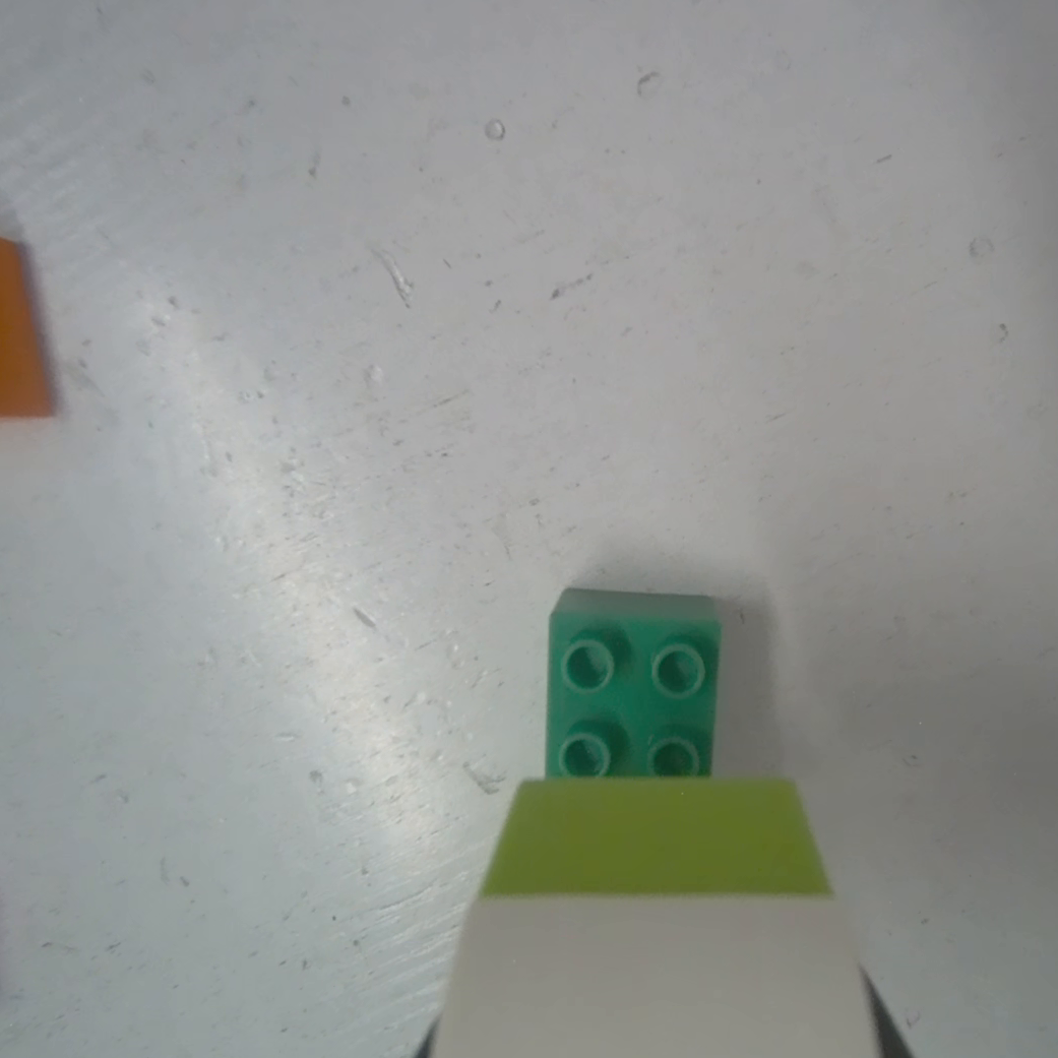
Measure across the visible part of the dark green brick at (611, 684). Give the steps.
Actual size: about 3.1 cm
Opposite edges: (548, 683), (718, 687)
Size in pixels = sqrt((718 - 548)^2 + (687 - 683)^2) = 170 px
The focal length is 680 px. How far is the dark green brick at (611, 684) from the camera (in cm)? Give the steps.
Distance from the camera = focal length * actual size / size in pixels = 680 * 3.1 / 170 = 12.4 cm
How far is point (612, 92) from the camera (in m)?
0.128
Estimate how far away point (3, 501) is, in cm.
13.9
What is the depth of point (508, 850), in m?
0.070
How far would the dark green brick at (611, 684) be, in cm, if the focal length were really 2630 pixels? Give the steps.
Distance from the camera = focal length * actual size / size in pixels = 2630 * 3.1 / 170 = 48.0 cm
